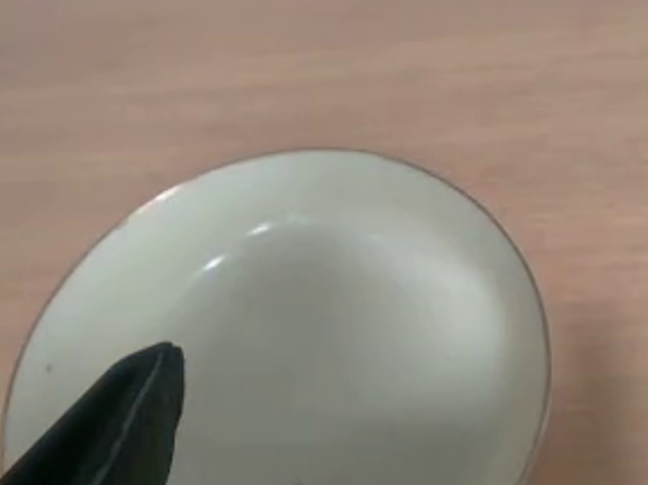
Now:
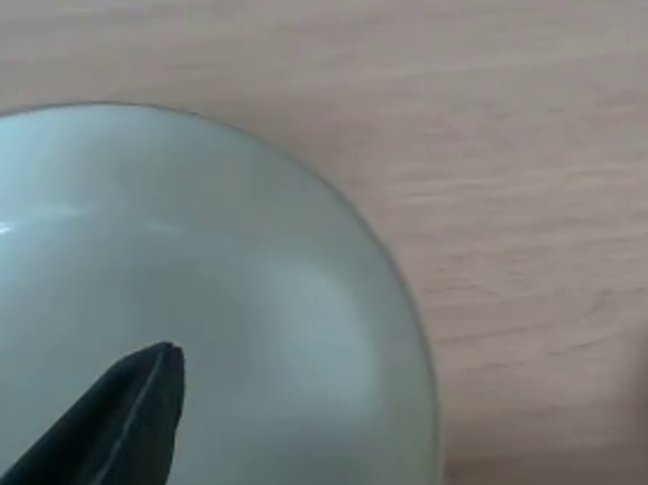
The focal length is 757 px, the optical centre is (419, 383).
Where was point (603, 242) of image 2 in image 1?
out of view
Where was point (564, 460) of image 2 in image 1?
[640, 413]
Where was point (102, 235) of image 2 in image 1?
[318, 241]
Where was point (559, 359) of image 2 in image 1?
[642, 343]
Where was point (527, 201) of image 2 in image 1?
[627, 229]
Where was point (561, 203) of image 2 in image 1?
out of view
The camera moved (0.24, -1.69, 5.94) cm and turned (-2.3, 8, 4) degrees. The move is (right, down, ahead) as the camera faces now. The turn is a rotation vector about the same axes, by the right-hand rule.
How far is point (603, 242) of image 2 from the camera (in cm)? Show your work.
In image 1: out of view, so can't triangulate
Estimated depth ~ 15.6 cm
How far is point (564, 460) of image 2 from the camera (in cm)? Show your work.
In image 1: (640, 413)
Lens distortion: small
With the camera's turn undone = (640, 413) rotated by (2.3, -8, -4) degrees = (530, 371)
Shift in y = 371 - 460 = -89 px
Pixels from centre = 371 - 383 = -12 px
Depth = (focal length * move down - pixels from centre * move ahead) / shift = (757 * (-1.69) - (-12) * 5.94) / (-89) = (-1279.33 - (-71.28)) / (-89) = -1208.05 / (-89) = 13.6 cm
